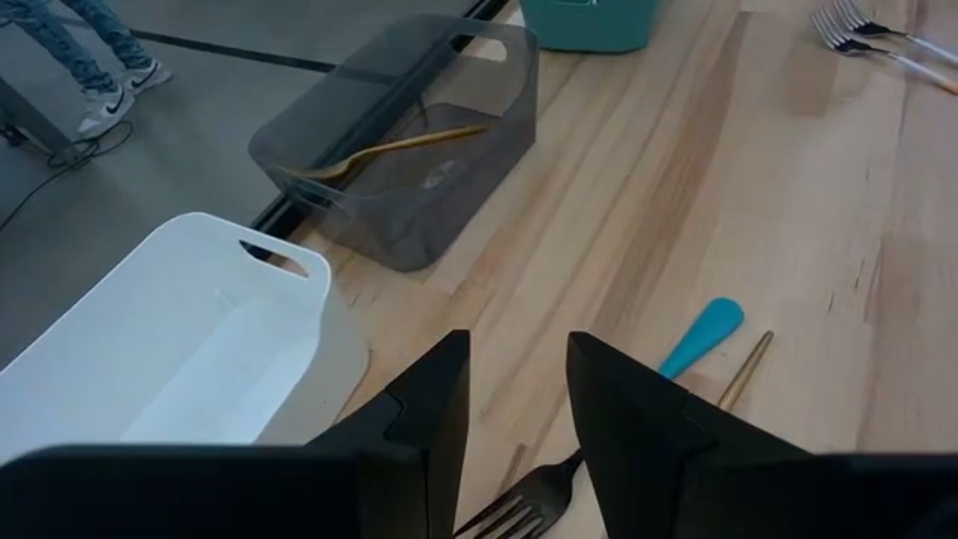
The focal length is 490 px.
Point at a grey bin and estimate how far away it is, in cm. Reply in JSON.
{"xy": [410, 89], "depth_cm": 45.4}
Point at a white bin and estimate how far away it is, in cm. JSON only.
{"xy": [207, 352], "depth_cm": 32.6}
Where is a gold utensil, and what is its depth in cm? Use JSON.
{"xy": [334, 171], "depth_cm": 34.8}
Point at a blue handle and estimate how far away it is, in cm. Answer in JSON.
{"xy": [720, 319], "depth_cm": 27.9}
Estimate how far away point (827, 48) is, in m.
0.412
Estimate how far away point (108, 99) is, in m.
2.269
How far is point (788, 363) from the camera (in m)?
0.260
